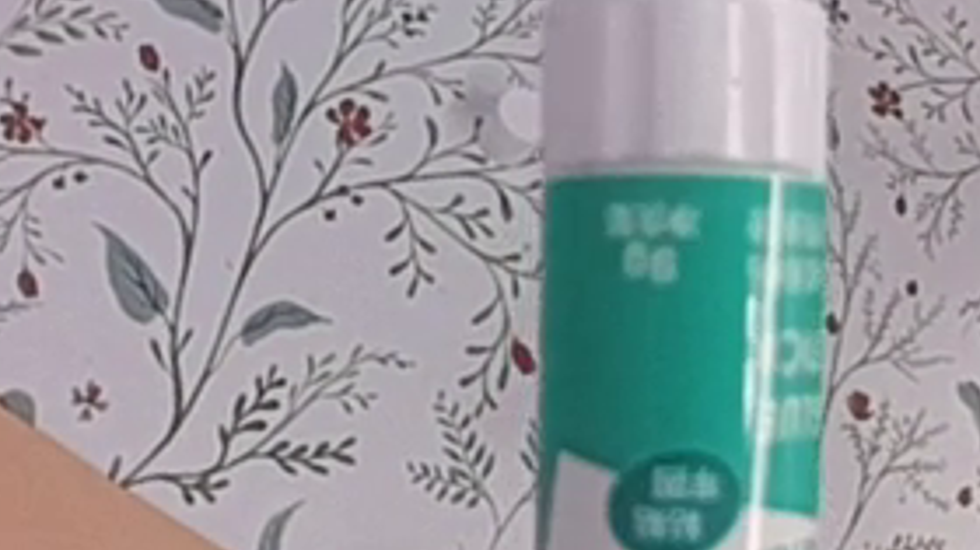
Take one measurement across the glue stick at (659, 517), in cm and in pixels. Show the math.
Physical span ≈ 1.8 cm
Edges: (541, 516), (814, 520)
Apparent span = √((814 - 541)² + (520 - 516)²) = 273 px
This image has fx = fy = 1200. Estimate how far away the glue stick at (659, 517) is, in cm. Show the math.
Distance from the camera = focal length · physical span / apparent span = 1200 · 1.8 / 273 = 7.9 cm
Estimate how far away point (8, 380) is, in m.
0.289
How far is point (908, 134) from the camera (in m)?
0.507
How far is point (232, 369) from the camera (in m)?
0.324
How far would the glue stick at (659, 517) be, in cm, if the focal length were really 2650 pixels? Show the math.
Distance from the camera = focal length · physical span / apparent span = 2650 · 1.8 / 273 = 17.5 cm
